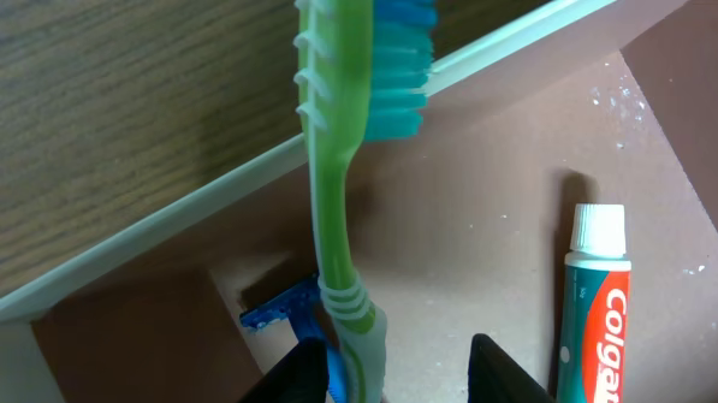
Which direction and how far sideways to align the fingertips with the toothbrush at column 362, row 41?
left 0.3 cm
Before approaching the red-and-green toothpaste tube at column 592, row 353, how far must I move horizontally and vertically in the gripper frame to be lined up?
right 7.1 cm, down 2.8 cm
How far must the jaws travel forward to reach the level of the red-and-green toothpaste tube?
roughly 2.9 cm
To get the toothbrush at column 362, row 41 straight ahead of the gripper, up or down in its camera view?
up
